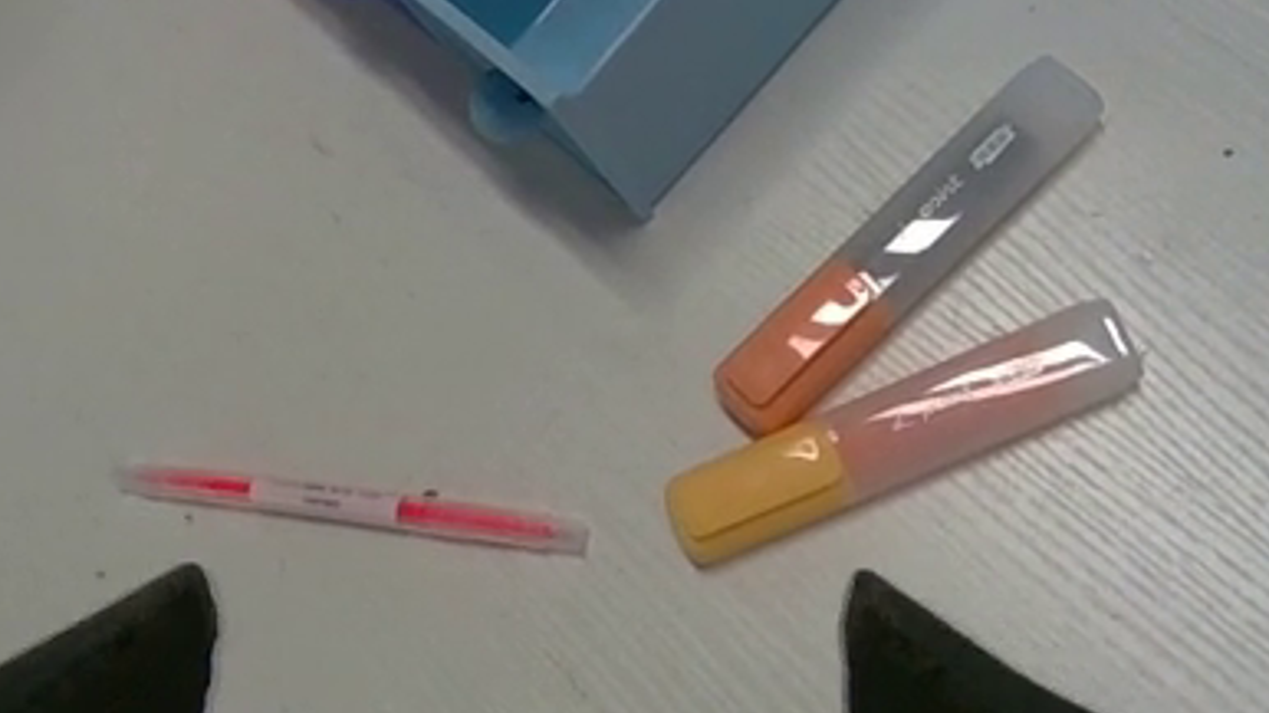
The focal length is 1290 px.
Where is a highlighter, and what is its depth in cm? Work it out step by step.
Pixel: (1043, 116)
Opposite edges: (734, 418), (1079, 80)
Size in pixels = sqrt((1079 - 734)^2 + (418 - 80)^2) = 483 px
Actual size ≈ 11.9 cm
Depth = focal length * actual size / size in pixels = 1290 * 11.9 / 483 = 31.8 cm
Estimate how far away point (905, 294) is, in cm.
32.0
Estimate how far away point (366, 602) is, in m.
0.362
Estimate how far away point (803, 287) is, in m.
0.326
